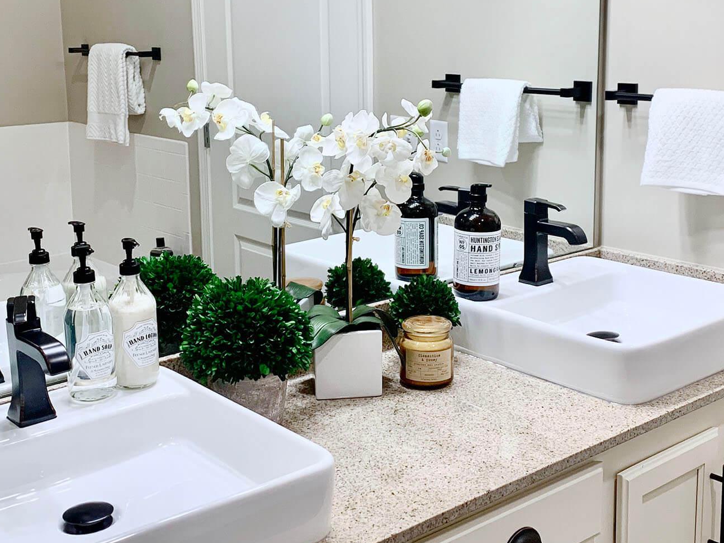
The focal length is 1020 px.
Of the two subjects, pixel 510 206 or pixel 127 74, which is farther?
pixel 510 206

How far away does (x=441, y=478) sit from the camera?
1.44 meters

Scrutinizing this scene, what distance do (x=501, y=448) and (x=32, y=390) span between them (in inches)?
26.6

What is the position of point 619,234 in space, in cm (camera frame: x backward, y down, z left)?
(-233, -9, -59)

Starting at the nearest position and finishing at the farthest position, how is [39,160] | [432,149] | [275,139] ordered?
[39,160]
[275,139]
[432,149]

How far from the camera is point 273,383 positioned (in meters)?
1.78

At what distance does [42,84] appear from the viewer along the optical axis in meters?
1.44

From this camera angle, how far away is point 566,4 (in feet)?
7.15

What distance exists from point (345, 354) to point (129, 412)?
40 cm

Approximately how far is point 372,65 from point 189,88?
38cm

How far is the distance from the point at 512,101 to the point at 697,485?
0.86 metres

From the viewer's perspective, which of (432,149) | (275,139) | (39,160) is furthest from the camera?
(432,149)

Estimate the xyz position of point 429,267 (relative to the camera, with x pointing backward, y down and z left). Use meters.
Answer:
(-2.01, -0.01, -0.13)

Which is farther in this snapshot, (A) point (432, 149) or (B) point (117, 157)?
(A) point (432, 149)

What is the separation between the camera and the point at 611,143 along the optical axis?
90.1 inches

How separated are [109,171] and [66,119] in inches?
4.2

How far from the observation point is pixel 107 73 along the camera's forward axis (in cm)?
151

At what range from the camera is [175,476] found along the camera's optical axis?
144cm

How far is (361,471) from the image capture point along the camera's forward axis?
146 centimetres

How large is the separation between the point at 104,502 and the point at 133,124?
57 centimetres

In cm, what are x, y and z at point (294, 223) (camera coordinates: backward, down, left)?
(-178, -8, 12)

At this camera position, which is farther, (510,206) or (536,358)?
(510,206)

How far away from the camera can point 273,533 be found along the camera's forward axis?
1209mm
